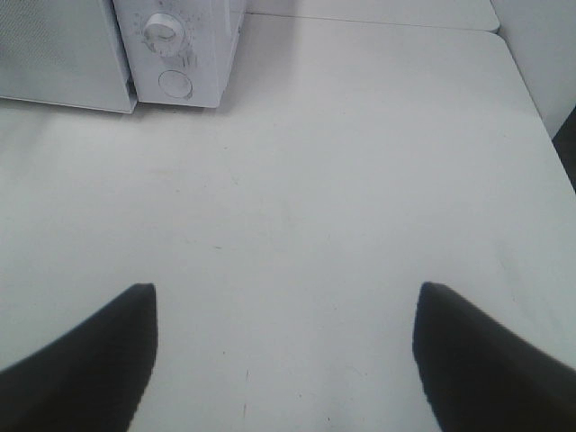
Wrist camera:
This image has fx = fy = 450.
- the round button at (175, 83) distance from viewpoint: 49.3 centimetres
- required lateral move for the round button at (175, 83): Left
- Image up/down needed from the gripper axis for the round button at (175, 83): Up
